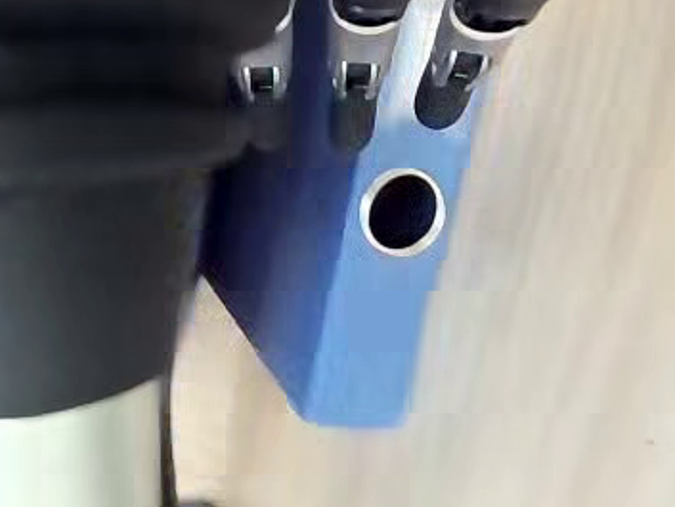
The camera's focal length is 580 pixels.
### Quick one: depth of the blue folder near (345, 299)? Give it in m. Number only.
0.206

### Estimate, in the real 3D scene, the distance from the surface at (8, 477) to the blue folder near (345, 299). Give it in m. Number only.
0.150

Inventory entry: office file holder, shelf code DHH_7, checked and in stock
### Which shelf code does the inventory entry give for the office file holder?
The shelf code given is DHH_7.

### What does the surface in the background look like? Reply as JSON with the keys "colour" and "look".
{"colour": "light beige", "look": "wood-like grain"}

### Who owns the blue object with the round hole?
Can't tell from the photo

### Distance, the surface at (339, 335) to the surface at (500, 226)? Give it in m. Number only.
0.067

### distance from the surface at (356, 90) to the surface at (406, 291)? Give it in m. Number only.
0.088

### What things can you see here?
A blue file holder, gripper fingers, a dark and pale cylindrical part

